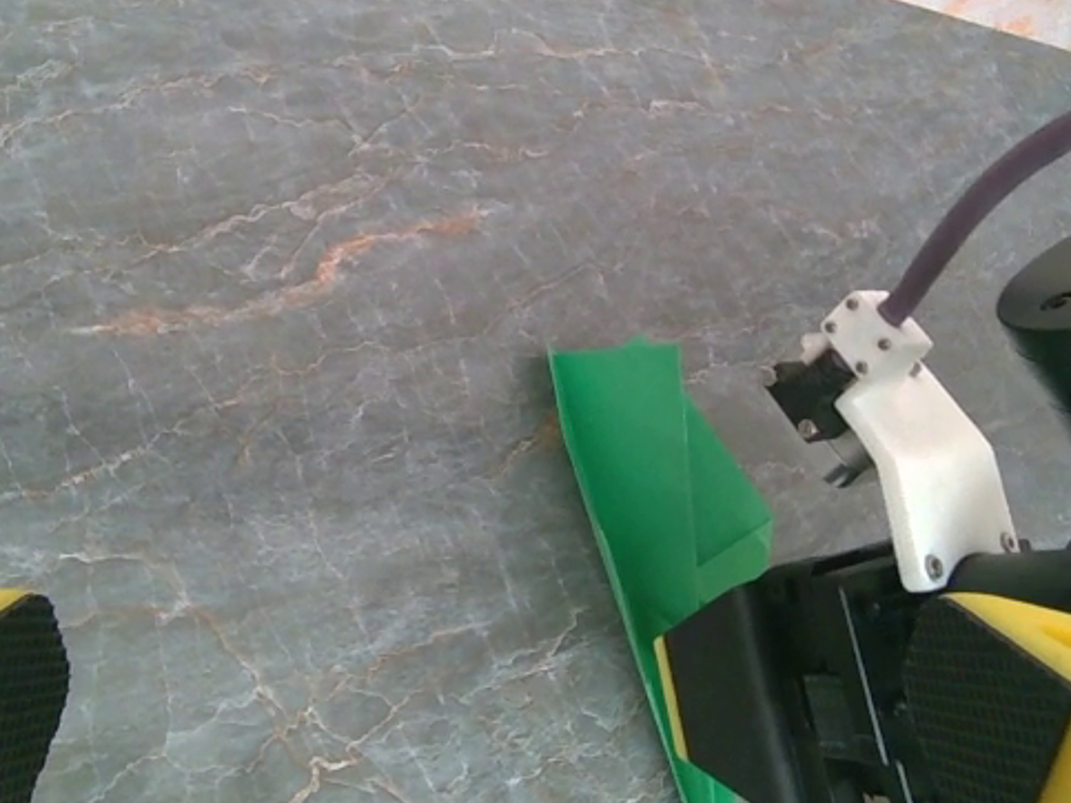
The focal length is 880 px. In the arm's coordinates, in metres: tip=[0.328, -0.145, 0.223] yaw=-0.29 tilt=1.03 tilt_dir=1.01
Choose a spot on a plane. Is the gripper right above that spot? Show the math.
Plane: at (653, 489)
Where the gripper would land: (216, 747)
Offset right in the image ~ 0.154 m
Offset up in the image ~ 0.093 m
Image right, in the arm's axes = (cos(yaw), sin(yaw)) = (cos(-0.29), sin(-0.29)) = (0.958, -0.286)
Image up, in the arm's axes = (-sin(yaw), cos(yaw)) = (0.286, 0.958)
Move = offset right * image right + offset up * image up = 0.154 * (0.958, -0.286) + 0.093 * (0.286, 0.958) = (0.174, 0.045) m
Goal = tip + move = (0.328, -0.145) + (0.174, 0.045) = (0.502, -0.100) m
Distance to move = sqrt(0.174**2 + 0.045**2) = 0.180 m
Lined up (within 0.02 m)? 0.180 >= 0.02, so no
